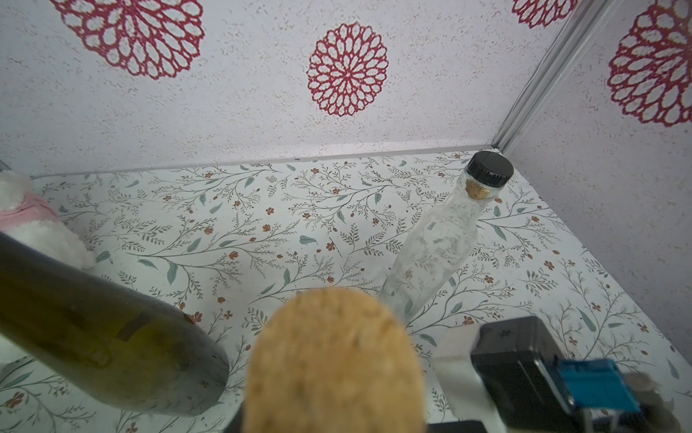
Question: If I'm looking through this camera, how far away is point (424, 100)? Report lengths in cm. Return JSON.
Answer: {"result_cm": 58.2}

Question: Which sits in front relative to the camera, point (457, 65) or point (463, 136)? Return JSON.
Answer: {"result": "point (457, 65)"}

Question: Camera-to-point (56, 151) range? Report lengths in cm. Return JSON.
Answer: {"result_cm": 51.1}

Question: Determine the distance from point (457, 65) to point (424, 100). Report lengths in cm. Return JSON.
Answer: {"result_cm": 8.9}

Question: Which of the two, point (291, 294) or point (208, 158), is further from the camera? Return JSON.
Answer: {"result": "point (208, 158)"}

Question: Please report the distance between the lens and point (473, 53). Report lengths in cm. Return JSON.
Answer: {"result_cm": 52.2}

